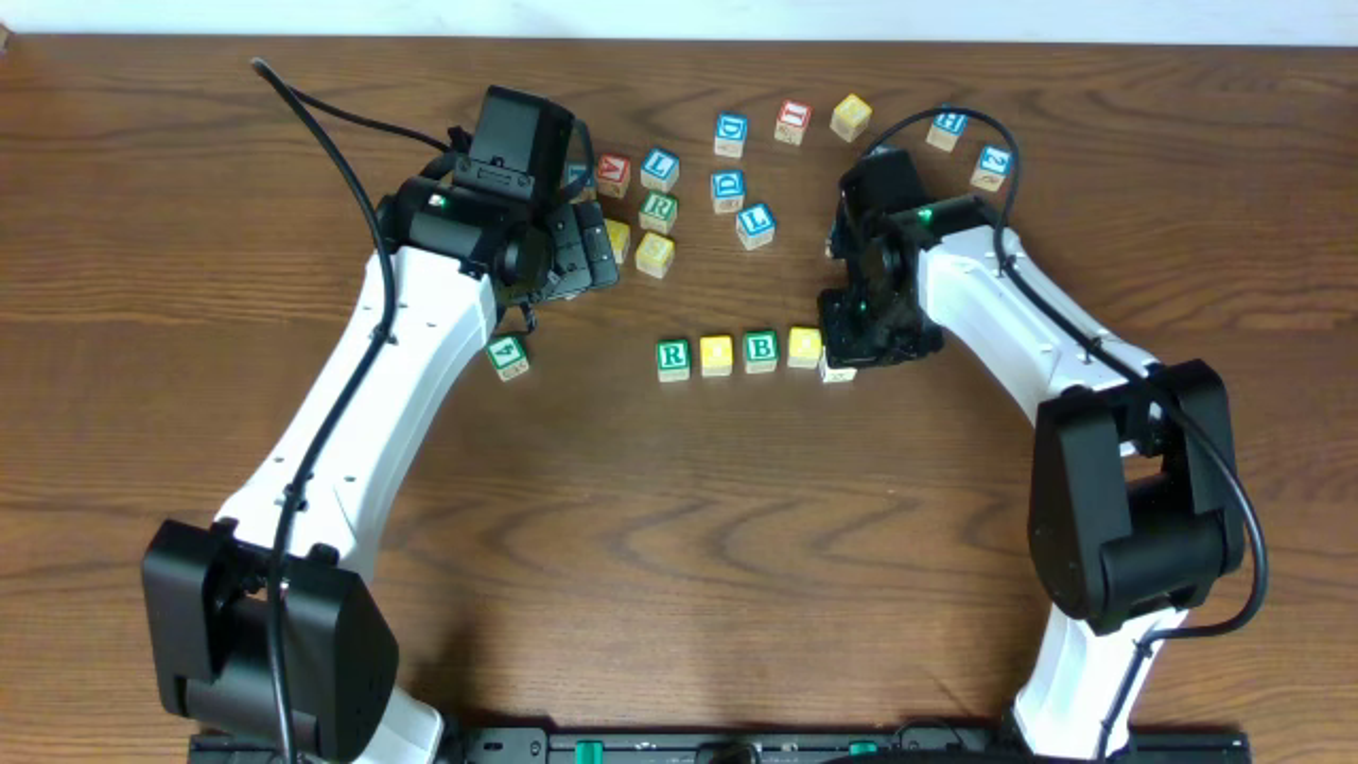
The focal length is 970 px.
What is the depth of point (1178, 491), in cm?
51.3
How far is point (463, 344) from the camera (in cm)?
52.3
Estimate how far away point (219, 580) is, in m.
0.458
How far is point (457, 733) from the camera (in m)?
0.717
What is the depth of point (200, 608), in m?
0.416
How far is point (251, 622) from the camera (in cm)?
46.0
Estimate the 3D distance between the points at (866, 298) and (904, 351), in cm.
7.2
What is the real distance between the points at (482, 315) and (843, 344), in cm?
38.8
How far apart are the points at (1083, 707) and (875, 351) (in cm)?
33.0
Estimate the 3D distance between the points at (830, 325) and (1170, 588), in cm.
38.0
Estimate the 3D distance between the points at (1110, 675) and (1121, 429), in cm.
16.1
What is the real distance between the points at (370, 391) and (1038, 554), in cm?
37.3
